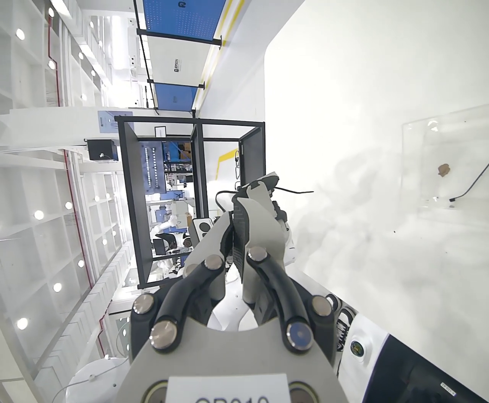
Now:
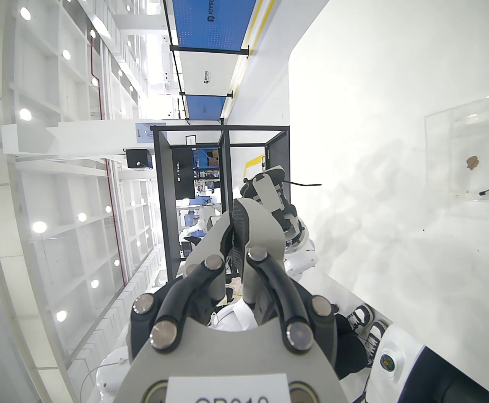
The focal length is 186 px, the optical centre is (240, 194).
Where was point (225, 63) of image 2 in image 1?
[196, 52]
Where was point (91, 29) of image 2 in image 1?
[50, 8]
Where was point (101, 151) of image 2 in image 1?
[59, 141]
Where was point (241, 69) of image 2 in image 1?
[213, 59]
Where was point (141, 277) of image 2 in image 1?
[109, 277]
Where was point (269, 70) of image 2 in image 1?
[243, 62]
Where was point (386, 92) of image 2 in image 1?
[363, 97]
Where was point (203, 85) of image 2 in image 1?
[173, 73]
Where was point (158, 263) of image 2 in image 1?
[127, 262]
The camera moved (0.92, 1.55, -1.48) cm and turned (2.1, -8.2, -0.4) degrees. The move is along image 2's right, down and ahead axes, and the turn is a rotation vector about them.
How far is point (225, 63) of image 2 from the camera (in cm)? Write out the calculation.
Same point in image 1: (196, 52)
Lens distortion: too large to triangulate
Estimated depth ≈ 243.1 cm
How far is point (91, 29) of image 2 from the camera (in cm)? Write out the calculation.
Same point in image 1: (50, 8)
Lens distortion: too large to triangulate
Estimated depth ≈ 331.0 cm
